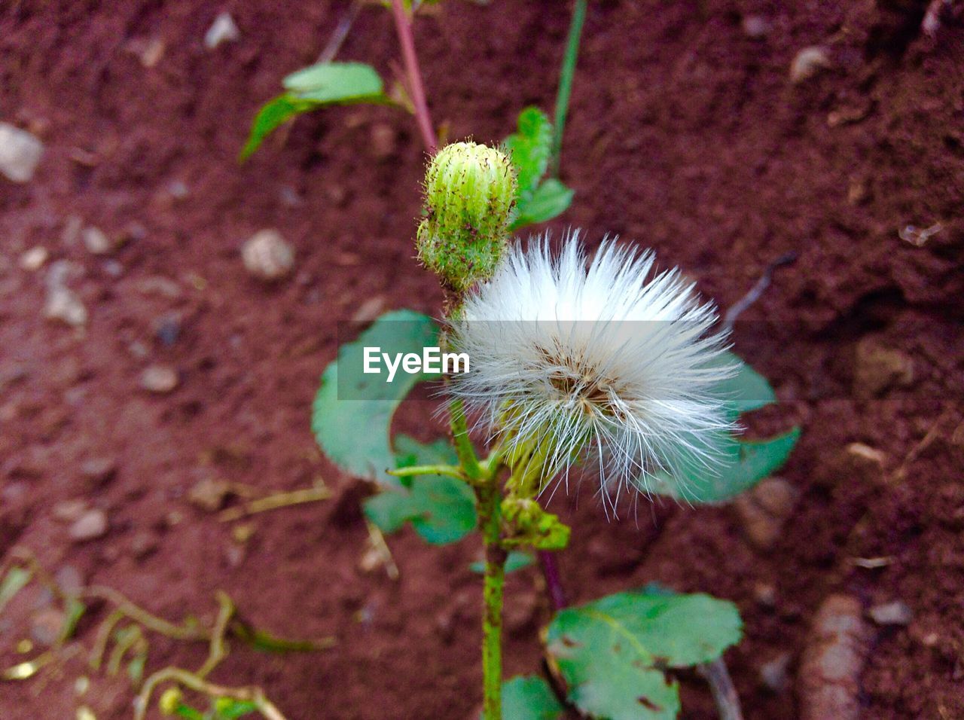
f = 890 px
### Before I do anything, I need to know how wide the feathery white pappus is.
approximately 2.4 centimetres

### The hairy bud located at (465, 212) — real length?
approximately 1.1 centimetres

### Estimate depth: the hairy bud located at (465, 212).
approximately 6.6 centimetres

